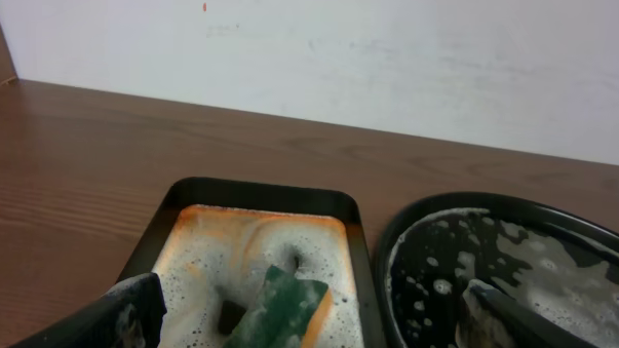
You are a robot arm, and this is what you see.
Question: Find the distance between pixel (476, 105) and the camera. Answer in centimetres.
Answer: 58.1

Question: Please report the distance between the lens and pixel (94, 193). Answer in centimetres.
Answer: 36.3

Question: Need the closer of pixel (475, 342) and pixel (431, 119) to the camera.
Answer: pixel (475, 342)

Question: depth of pixel (167, 97)
Answer in centimetres.
Answer: 60.2

Question: checking depth order, pixel (45, 3) or pixel (280, 339) nearer the camera?
Answer: pixel (280, 339)

